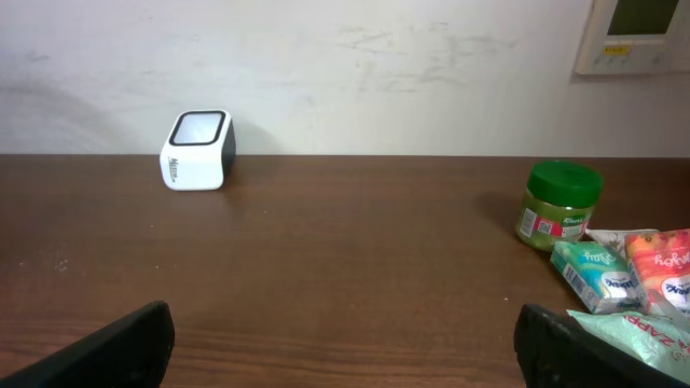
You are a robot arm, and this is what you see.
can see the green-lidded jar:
Y
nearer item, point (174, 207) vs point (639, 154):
point (174, 207)
